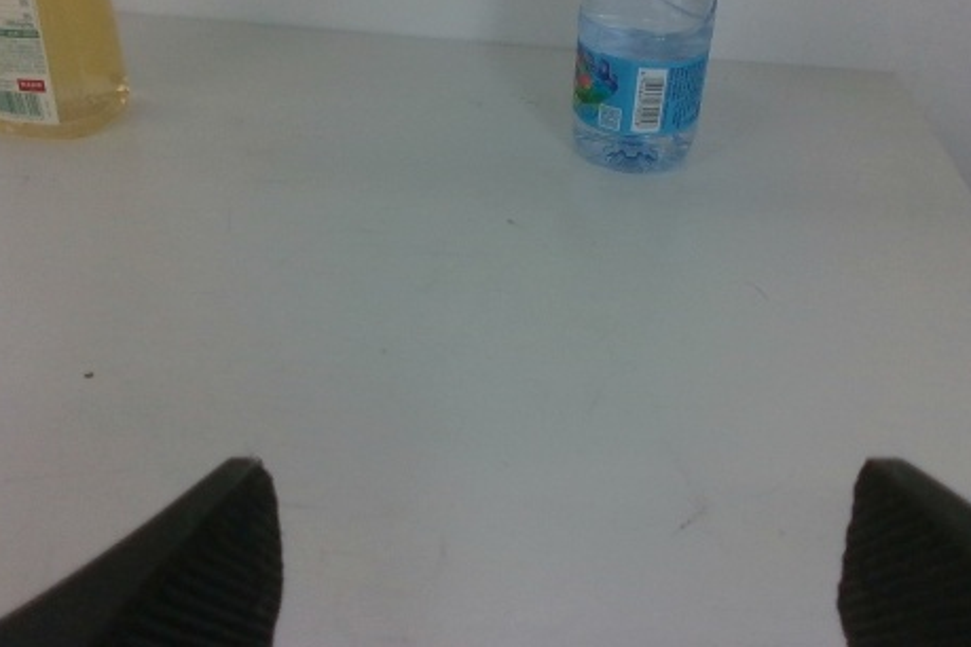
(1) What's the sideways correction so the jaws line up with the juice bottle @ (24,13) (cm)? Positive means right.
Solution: -23.2
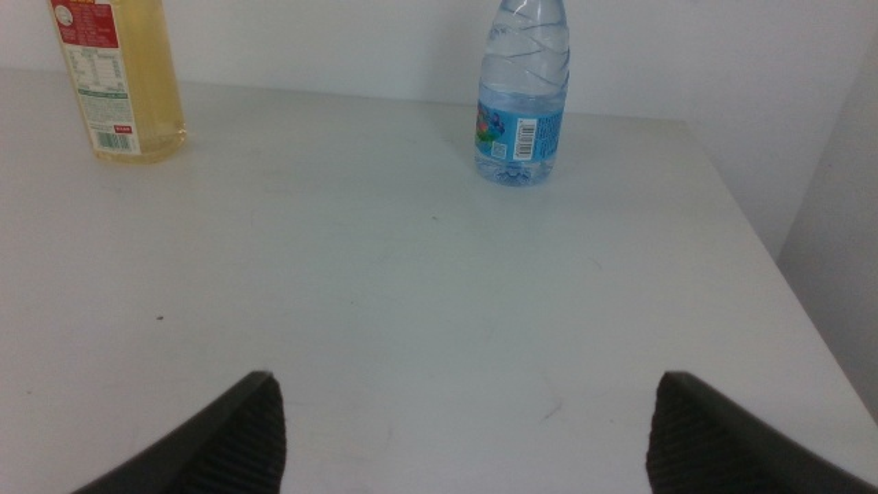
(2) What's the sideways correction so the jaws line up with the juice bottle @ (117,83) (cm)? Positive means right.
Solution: -23.3
